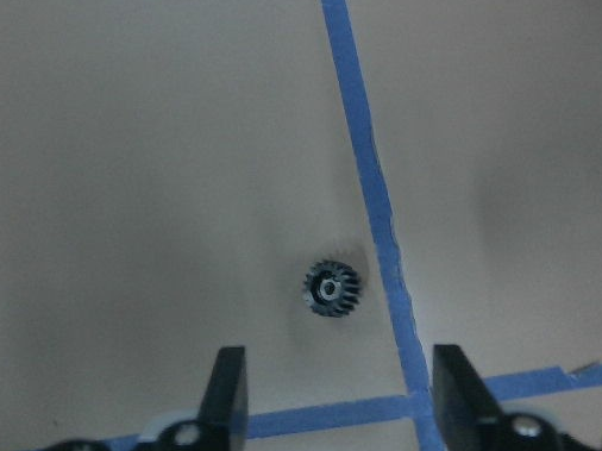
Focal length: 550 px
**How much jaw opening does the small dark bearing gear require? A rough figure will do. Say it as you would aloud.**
Two centimetres.

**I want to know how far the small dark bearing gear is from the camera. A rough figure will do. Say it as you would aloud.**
Twenty-two centimetres.

